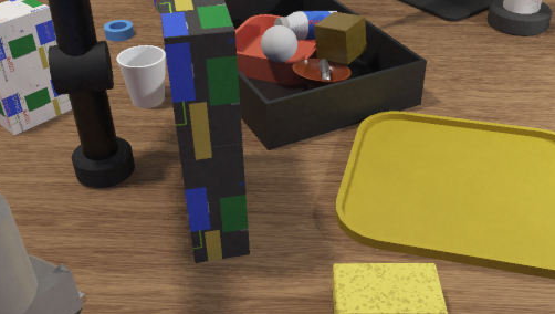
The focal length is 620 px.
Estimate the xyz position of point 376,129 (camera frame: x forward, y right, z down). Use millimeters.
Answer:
(894, 143, -39)

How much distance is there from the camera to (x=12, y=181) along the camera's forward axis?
2.686 feet

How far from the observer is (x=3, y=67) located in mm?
852

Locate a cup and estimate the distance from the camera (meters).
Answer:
(144,77), 0.920 meters

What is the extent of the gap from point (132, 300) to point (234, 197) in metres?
0.152

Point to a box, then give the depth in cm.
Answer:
(14,62), 86.1 cm

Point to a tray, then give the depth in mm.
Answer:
[473, 195], 772 mm

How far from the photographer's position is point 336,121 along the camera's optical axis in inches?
35.09

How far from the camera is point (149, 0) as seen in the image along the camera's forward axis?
4.270 feet

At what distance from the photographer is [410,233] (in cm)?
71.9

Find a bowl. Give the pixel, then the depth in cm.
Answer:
(314,72), 98.4 cm

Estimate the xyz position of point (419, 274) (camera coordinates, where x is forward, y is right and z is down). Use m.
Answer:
(0.619, 0.142, 0.118)

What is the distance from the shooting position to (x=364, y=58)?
3.460 feet

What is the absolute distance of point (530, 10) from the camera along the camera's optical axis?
112.9 cm

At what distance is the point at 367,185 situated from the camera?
793 millimetres
